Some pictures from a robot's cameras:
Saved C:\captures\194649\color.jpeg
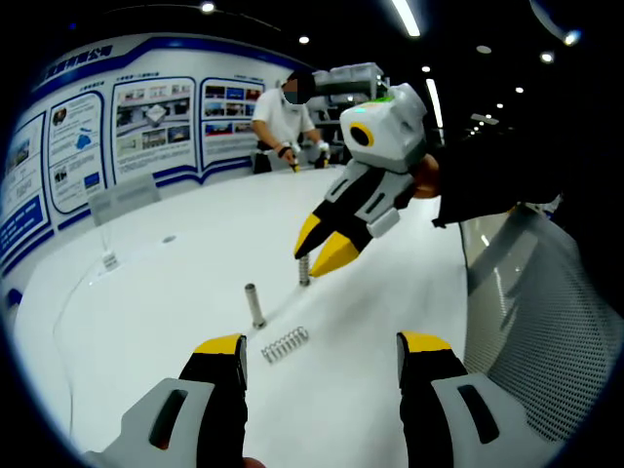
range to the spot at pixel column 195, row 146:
176.7 cm
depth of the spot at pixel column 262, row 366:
17.1 cm
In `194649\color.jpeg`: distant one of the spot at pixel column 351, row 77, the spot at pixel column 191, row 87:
The spot at pixel column 351, row 77
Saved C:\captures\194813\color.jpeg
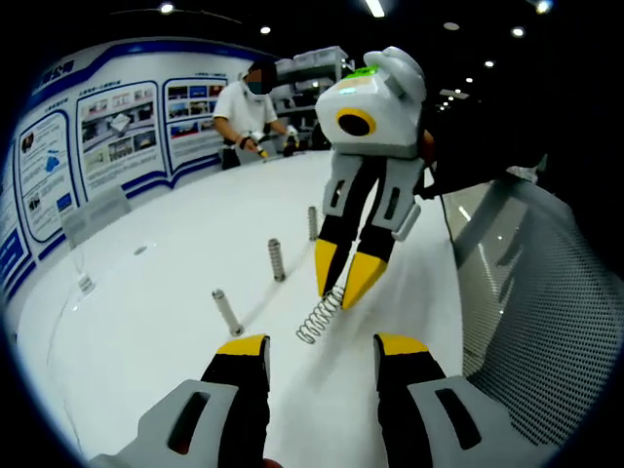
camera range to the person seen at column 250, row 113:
124.0 cm
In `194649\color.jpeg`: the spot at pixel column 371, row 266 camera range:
33.4 cm
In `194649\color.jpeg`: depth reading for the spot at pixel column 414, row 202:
71.8 cm
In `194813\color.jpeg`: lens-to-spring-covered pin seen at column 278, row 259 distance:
24.9 cm
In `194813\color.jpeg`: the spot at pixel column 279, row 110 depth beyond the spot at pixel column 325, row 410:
204.9 cm
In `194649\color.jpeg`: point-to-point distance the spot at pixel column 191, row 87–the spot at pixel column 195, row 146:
70.3 cm
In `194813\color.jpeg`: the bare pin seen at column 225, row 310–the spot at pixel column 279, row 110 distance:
263.2 cm
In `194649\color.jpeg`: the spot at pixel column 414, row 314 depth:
23.3 cm
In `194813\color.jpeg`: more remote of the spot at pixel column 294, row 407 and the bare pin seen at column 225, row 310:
The bare pin seen at column 225, row 310
